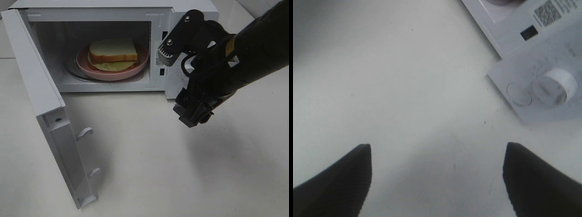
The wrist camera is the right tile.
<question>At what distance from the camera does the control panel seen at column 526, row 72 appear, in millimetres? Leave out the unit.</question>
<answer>258</answer>
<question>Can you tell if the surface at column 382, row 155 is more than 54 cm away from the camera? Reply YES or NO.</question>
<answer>NO</answer>
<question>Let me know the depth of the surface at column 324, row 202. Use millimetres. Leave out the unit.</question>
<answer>73</answer>
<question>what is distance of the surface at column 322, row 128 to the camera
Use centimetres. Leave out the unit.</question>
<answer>26.3</answer>
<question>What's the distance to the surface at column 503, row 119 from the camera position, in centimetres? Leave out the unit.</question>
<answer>33.4</answer>
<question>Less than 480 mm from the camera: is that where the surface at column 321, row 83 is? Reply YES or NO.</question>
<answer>YES</answer>
